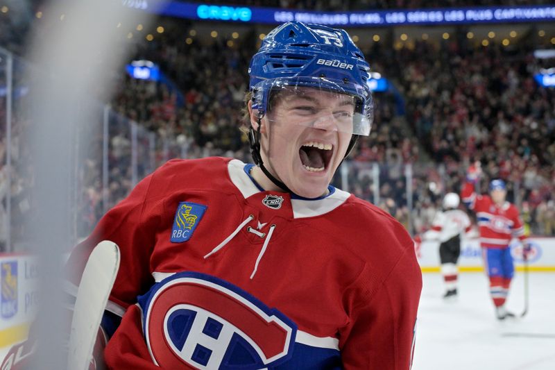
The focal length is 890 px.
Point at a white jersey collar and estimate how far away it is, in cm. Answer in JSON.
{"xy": [295, 203], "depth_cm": 169.0}
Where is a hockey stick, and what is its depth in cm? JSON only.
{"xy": [92, 303], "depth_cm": 143.8}
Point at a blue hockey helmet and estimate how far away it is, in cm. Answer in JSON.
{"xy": [312, 69], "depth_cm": 164.8}
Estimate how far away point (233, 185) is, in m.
1.747
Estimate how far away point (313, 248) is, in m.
1.623
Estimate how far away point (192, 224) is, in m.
1.696
